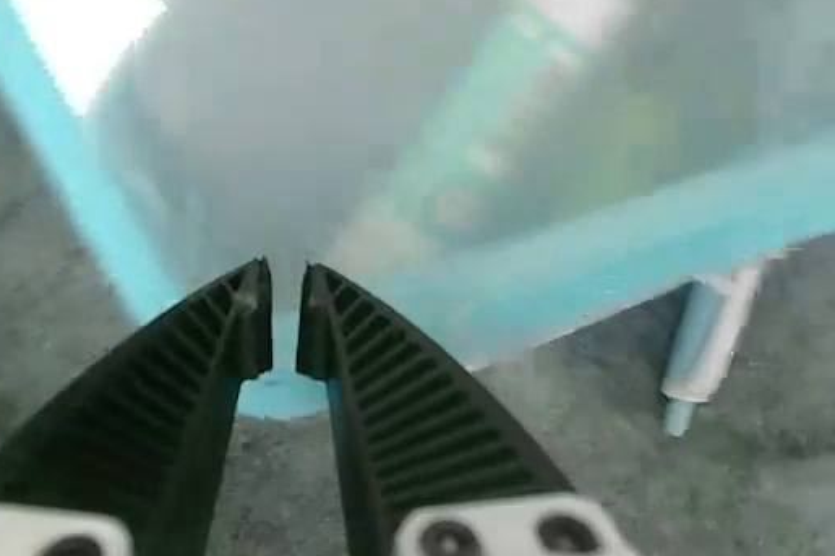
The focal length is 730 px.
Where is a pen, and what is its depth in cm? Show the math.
Location: (707, 342)
Edges: (679, 334), (732, 353)
Span in the image = sqrt((732 - 679)**2 + (353 - 334)**2) = 56 px
Physical span ~ 1.4 cm
Depth = focal length * physical span / span in the image = 730 * 1.4 / 56 = 18.2 cm
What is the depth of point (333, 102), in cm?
15.7
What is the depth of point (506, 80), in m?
0.157
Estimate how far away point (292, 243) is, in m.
0.168
